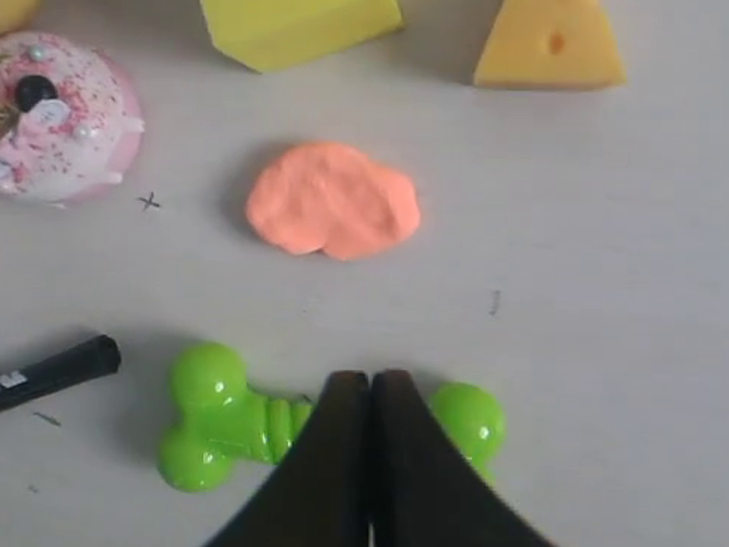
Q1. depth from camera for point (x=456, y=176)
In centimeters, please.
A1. 29.1 centimeters.

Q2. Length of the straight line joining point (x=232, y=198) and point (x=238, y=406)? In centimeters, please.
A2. I get 8.5 centimeters.

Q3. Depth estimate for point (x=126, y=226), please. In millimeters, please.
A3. 316 millimeters or so.

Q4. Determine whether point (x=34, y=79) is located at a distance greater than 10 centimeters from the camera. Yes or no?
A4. yes

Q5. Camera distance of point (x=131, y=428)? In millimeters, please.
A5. Close to 323 millimeters.

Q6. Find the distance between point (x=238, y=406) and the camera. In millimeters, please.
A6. Around 291 millimeters.

